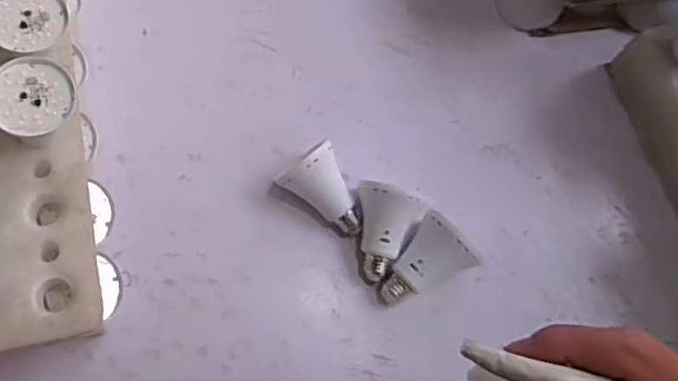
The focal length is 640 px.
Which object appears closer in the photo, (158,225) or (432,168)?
(158,225)

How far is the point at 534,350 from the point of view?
0.28 meters

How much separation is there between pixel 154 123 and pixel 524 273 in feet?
1.29

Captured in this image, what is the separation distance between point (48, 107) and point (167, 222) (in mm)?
212

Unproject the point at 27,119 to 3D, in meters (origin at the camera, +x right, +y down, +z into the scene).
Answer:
(-0.227, -0.051, 0.433)

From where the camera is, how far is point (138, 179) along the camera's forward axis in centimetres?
63.2

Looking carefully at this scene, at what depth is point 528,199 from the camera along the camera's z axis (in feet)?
2.30

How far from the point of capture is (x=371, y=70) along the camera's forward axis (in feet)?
2.32

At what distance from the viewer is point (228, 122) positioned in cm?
66.8

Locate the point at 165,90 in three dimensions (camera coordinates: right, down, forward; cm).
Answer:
(-18.7, -10.8, 66.8)

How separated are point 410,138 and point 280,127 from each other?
0.13 m

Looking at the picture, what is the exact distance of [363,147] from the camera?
0.69 m

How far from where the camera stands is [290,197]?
2.146 ft

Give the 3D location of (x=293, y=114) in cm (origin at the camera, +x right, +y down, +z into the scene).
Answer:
(-5.0, -8.1, 68.7)

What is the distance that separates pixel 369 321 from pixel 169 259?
7.81 inches

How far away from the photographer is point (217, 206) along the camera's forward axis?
2.105ft

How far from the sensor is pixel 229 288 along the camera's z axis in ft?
2.04

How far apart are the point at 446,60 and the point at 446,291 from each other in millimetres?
245

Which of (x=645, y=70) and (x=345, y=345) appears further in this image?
(x=645, y=70)

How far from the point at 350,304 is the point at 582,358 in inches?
14.74
